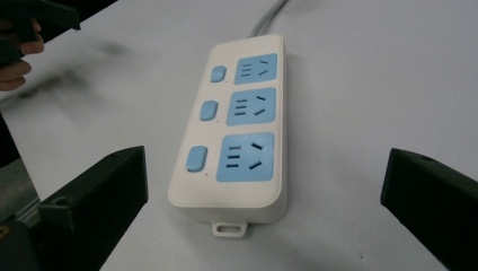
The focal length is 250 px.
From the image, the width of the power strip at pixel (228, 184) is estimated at 3 in.
